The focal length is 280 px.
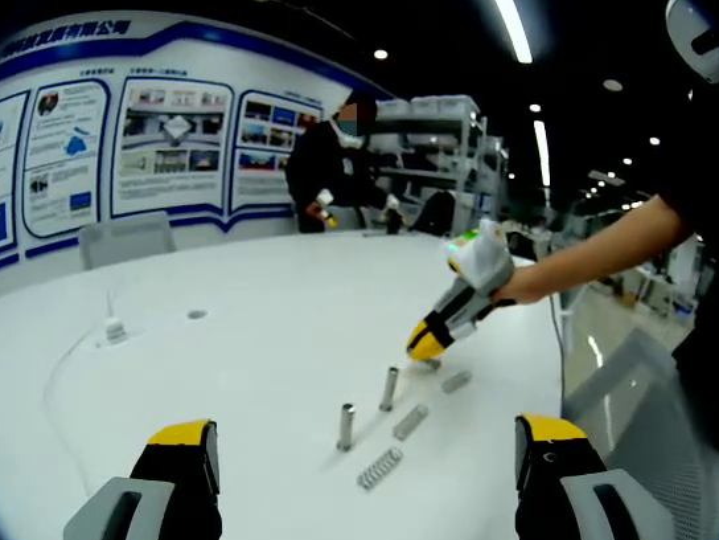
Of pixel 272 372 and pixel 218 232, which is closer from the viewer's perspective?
pixel 272 372

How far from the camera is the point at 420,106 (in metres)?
2.321

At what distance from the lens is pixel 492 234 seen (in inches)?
11.33

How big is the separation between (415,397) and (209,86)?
241.9cm

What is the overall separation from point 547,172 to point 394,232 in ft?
14.413

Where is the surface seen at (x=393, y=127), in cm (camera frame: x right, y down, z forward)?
(37.1, -160.4, 285.2)

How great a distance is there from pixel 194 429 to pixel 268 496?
0.162 metres

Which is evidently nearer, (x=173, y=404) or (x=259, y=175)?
(x=173, y=404)

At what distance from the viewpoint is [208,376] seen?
0.314 m

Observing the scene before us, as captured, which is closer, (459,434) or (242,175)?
(459,434)

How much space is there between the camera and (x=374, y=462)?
0.219m

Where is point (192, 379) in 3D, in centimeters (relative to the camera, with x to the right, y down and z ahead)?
(-22.1, 13.9, 30.0)

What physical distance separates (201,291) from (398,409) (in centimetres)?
50.7

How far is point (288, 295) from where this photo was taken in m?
0.611

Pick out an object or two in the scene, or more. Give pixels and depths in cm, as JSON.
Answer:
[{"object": "spring", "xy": [381, 467], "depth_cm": 21.5}, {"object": "person", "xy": [329, 166], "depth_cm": 151.6}, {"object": "pins", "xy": [348, 425], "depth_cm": 22.8}]

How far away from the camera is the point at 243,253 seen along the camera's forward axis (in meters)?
0.943

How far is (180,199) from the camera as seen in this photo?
5.770ft

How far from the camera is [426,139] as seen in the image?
342.3 centimetres
